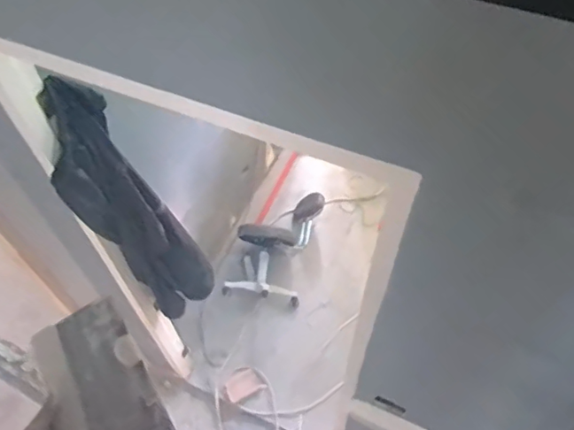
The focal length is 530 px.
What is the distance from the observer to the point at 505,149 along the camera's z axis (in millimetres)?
1007

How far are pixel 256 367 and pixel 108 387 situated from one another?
1.905m

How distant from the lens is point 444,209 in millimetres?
1103

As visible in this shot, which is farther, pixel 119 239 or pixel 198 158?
pixel 198 158

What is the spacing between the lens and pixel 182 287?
6.023ft

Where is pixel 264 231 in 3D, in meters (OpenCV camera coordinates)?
(-0.117, 0.085, 2.749)

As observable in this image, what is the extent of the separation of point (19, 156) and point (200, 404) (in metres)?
1.497

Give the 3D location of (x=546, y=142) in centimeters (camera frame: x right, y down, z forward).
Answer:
(47.8, -13.5, 97.0)

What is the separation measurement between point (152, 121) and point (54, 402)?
1.231 metres

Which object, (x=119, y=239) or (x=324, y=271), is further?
(x=324, y=271)

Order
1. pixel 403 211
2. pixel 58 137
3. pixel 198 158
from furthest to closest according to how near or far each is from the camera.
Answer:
pixel 198 158
pixel 58 137
pixel 403 211

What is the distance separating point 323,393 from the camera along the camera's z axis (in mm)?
2405

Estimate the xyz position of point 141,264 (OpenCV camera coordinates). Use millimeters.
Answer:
(-466, 157, 1701)

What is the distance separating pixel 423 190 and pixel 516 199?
0.593 ft

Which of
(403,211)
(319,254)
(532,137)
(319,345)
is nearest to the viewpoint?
(403,211)

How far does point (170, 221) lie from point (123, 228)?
140 mm

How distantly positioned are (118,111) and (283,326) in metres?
1.513

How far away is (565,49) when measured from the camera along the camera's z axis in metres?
0.892

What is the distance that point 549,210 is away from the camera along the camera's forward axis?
3.276 ft

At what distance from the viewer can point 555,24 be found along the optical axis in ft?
2.870

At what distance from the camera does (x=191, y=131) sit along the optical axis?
6.197 ft

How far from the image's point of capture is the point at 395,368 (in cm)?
137.4

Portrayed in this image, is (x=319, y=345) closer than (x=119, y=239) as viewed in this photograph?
No
